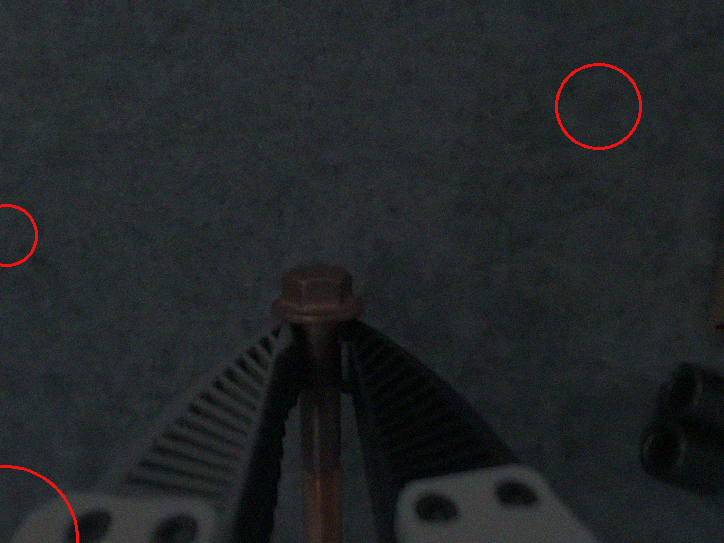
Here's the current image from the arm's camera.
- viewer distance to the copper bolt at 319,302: 0.118 m.
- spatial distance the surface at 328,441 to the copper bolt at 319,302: 0.035 m.
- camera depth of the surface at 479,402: 0.149 m.
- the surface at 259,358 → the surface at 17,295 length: 0.096 m.
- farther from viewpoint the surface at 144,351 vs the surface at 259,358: The surface at 144,351.
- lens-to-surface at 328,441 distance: 0.125 m.
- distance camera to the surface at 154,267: 0.157 m.
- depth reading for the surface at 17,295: 0.158 m.
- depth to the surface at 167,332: 0.154 m.
